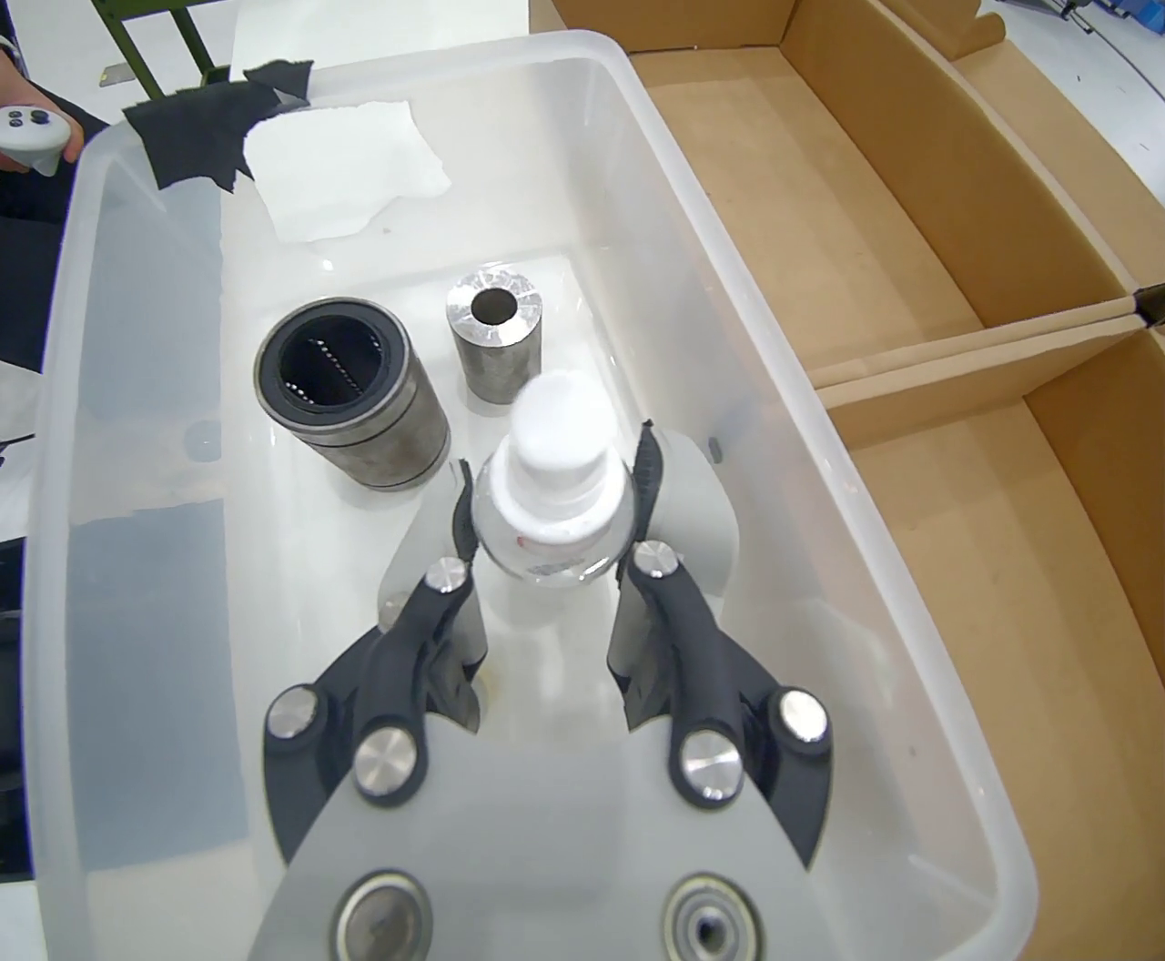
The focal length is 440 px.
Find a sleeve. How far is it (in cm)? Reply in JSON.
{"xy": [498, 343], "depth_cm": 16.6}
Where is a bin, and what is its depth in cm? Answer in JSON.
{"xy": [710, 247], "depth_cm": 12.8}
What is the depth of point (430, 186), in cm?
19.1
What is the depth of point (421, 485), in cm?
20.0
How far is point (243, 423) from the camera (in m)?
0.203
